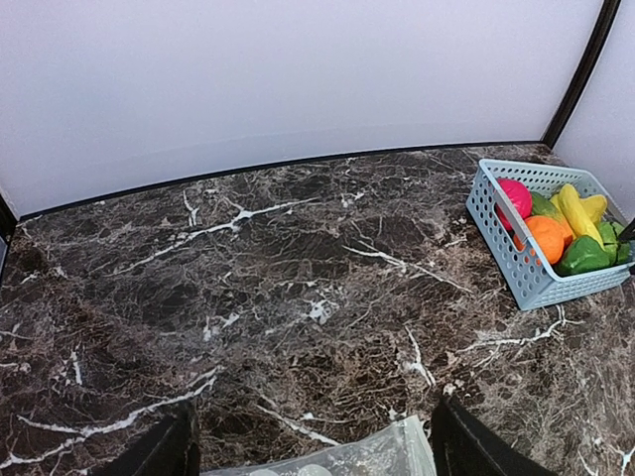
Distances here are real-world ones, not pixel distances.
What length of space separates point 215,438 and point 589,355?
0.46 metres

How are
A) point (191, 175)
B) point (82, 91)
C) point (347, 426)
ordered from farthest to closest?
point (191, 175), point (82, 91), point (347, 426)

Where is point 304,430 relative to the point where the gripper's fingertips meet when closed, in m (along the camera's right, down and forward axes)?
(-0.007, 0.116, 0.178)

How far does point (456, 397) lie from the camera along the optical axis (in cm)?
29.6

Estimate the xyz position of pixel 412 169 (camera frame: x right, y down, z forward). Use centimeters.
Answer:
(16.9, -11.5, 53.2)

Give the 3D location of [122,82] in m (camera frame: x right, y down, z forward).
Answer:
(-0.235, -0.198, 0.354)

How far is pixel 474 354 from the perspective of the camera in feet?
1.08

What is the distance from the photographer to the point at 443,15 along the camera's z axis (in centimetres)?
41.9

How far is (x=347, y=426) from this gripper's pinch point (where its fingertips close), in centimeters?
21.9

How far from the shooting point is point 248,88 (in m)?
0.43

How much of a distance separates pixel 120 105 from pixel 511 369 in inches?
22.63

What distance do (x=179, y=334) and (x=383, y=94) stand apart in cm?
45.1

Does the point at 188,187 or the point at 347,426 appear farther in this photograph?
the point at 188,187

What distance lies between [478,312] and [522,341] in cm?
6.9

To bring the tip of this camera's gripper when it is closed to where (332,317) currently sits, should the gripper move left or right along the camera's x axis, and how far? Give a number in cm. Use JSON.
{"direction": "right", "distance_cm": 2.2}

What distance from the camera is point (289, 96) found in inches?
18.00

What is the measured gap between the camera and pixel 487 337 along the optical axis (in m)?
0.34

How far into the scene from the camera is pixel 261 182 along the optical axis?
18.69 inches

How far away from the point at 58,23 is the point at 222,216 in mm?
330

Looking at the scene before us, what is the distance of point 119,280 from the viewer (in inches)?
13.77

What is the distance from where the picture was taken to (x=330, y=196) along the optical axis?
0.47m

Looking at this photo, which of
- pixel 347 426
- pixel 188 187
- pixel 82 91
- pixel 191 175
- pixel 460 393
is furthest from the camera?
pixel 191 175

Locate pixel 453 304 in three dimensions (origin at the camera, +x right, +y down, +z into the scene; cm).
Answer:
(17.0, 7.7, 37.0)

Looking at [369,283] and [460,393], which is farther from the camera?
[369,283]

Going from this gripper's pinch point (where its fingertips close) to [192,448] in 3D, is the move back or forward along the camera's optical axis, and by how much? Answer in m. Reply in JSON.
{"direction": "back", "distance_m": 0.019}

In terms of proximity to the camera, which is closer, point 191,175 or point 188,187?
point 188,187

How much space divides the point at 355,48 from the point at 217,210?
11.77 inches
